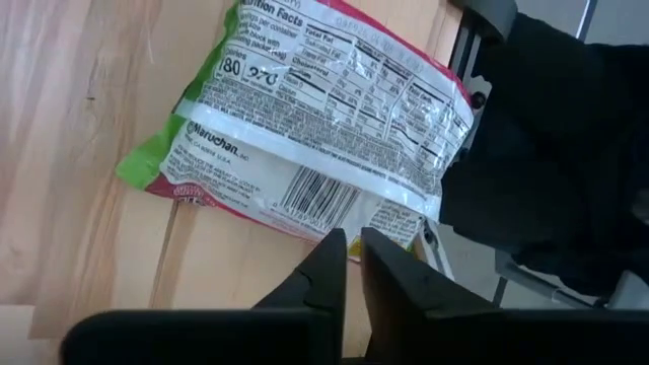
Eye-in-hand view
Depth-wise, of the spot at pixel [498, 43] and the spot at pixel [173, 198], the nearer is the spot at pixel [173, 198].
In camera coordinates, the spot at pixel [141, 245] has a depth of 6.1 inches.
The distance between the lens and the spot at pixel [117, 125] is 5.6 inches.
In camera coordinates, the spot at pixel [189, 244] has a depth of 6.5 inches.
